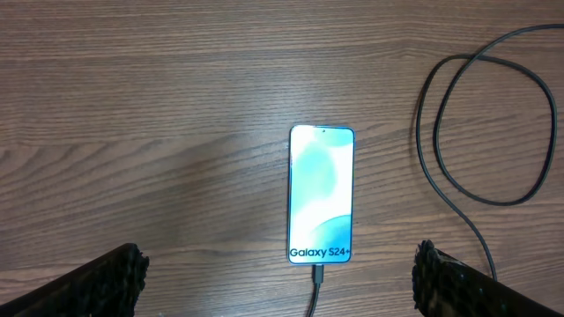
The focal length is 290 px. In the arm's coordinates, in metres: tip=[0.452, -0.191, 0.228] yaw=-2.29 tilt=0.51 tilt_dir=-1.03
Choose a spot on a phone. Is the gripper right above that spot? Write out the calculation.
Phone: pixel (322, 144)
Spot straight below the gripper: (246, 193)
Error right in the image ~ 0.084 m
Error up in the image ~ 0.055 m
Image right, in the arm's axes = (cos(yaw), sin(yaw)) = (cos(-2.29), sin(-2.29)) = (-0.659, -0.752)
Image up, in the arm's axes = (-sin(yaw), cos(yaw)) = (0.752, -0.659)
Move = error right * image right + error up * image up = 0.084 * (-0.659, -0.752) + 0.055 * (0.752, -0.659) = (-0.014, -0.099) m
Goal = tip + move = (0.452, -0.191) + (-0.014, -0.099) = (0.438, -0.290) m
Length of the move = sqrt((-0.014)**2 + (-0.099)**2) = 0.100 m
Lined up (within 0.02 m)? 0.100 >= 0.02, so no
